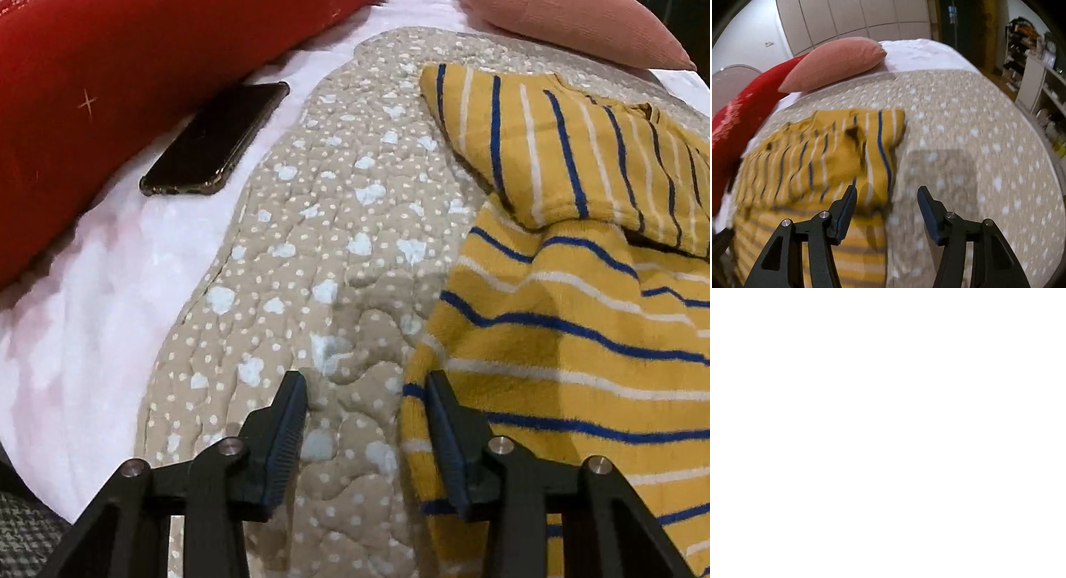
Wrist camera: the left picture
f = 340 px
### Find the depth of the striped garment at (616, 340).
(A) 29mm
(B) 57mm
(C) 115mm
C

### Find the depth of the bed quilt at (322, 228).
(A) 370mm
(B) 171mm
B

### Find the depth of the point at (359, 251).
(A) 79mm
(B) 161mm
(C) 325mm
B

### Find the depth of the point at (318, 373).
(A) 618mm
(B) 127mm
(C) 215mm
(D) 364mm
B

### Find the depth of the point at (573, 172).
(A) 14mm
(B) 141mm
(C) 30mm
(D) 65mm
B

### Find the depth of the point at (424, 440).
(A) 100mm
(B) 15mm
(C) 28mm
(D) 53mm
A

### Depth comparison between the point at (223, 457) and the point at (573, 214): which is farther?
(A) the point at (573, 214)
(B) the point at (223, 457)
A

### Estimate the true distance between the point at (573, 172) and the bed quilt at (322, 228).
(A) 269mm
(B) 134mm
B

